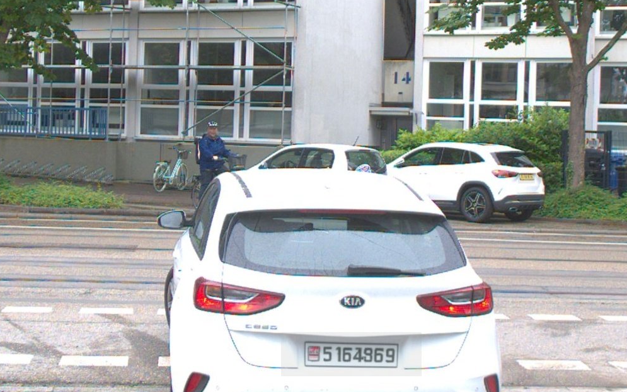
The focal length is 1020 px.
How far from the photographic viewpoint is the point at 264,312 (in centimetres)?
496

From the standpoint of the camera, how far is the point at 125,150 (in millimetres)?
29838

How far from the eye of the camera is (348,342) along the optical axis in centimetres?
496

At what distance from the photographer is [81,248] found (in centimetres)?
1343

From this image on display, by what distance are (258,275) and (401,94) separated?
31.6m

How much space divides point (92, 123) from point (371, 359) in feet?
84.1

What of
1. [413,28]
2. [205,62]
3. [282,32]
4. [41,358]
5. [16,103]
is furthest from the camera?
[413,28]

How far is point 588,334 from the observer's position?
8988 millimetres

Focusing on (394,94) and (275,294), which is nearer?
(275,294)

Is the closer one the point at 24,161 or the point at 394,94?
the point at 24,161

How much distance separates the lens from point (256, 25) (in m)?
29.5

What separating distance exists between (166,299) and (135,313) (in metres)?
0.79

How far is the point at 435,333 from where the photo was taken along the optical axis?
5.01m

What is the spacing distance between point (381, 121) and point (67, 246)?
2345 centimetres

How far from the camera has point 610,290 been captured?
1155 centimetres

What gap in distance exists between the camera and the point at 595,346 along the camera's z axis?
8.59m

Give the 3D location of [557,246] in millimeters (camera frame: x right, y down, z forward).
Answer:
(3857, 741, 16375)

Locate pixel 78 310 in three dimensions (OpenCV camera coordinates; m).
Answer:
(-2.15, 1.00, 9.27)

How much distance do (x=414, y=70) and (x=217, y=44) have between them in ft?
26.2

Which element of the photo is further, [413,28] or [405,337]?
[413,28]

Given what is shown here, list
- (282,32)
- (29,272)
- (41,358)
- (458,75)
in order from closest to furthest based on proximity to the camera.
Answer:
1. (41,358)
2. (29,272)
3. (282,32)
4. (458,75)

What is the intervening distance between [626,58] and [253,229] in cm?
3136

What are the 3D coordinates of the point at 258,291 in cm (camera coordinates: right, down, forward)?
(-27, 44, 500)
